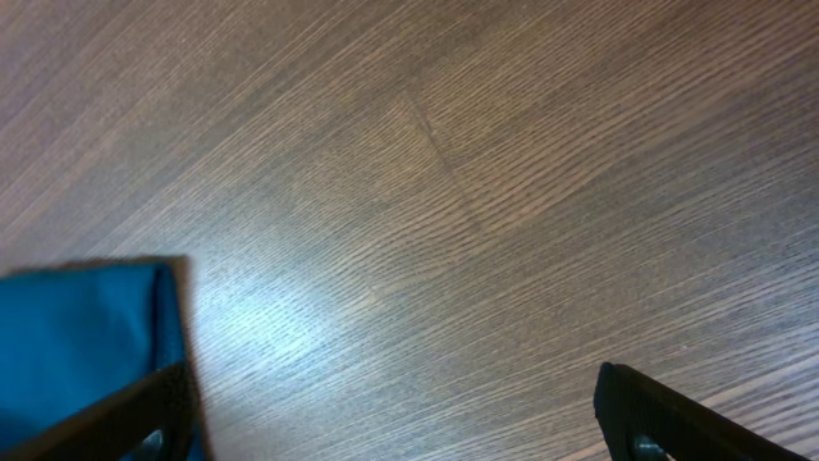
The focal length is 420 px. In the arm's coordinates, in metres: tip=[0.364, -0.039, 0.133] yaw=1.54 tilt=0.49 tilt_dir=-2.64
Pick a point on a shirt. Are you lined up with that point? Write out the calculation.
Shirt: pixel (77, 346)
Where the gripper would land: (474, 289)
Gap right in the image ≈ -0.310 m
Gap up in the image ≈ -0.062 m
Image right, in the arm's axes = (cos(yaw), sin(yaw)) = (cos(1.54), sin(1.54)) = (0.031, 1.000)
Image up, in the arm's axes = (-sin(yaw), cos(yaw)) = (-1.000, 0.031)
Move = gap right × image right + gap up × image up = -0.310 × (0.031, 1.000) + (-0.062) × (-1.000, 0.031) = (0.052, -0.312) m
Goal = tip + move = (0.364, -0.039) + (0.052, -0.312) = (0.416, -0.351) m
Length of the move = √(0.052² + (-0.312)²) = 0.316 m
Lined up (within 0.02 m)? 0.316 ≥ 0.02, so no
